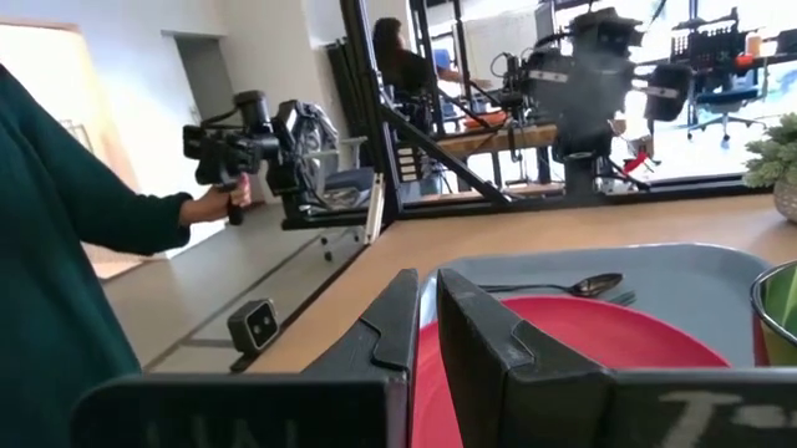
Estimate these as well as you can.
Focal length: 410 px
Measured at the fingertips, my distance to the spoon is 39.8 centimetres.
